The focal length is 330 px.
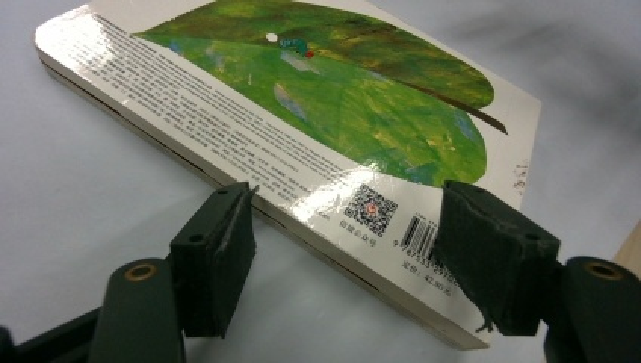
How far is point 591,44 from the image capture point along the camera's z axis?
344mm

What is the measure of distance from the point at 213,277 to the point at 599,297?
0.08 metres

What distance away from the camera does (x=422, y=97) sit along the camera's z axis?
227 mm

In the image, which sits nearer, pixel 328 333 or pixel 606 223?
pixel 328 333

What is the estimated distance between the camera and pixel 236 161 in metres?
0.17

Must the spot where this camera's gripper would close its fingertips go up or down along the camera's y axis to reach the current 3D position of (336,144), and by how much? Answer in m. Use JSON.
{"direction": "up", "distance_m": 0.029}

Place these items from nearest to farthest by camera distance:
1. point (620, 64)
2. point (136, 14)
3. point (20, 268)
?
point (20, 268), point (136, 14), point (620, 64)

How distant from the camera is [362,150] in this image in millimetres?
189

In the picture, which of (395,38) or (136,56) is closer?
(136,56)

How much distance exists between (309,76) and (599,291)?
7.29 inches

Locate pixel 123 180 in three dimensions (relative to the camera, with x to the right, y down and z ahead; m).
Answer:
(-0.101, -0.001, 0.167)

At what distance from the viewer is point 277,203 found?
0.16 m

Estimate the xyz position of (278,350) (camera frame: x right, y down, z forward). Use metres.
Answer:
(-0.018, 0.074, 0.143)

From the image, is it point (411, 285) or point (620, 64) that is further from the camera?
point (620, 64)

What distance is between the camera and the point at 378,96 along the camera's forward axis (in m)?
0.22

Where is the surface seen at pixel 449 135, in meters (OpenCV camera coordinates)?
(0.084, -0.030, 0.213)

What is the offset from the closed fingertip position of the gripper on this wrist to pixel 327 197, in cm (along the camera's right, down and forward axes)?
(-0.6, 0.0, 5.4)

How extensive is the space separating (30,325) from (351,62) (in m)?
0.22

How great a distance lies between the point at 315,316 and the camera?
0.15m

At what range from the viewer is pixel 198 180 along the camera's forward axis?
178mm

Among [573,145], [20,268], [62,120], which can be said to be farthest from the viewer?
[573,145]

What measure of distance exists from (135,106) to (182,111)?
0.076ft

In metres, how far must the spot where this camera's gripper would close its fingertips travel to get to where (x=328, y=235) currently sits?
0.05

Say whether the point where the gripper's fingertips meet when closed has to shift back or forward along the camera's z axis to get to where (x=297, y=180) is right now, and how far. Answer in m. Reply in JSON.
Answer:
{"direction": "forward", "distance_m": 0.055}

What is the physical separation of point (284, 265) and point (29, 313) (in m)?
0.10

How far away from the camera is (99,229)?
6.00 inches

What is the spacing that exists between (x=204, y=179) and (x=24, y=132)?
93 millimetres
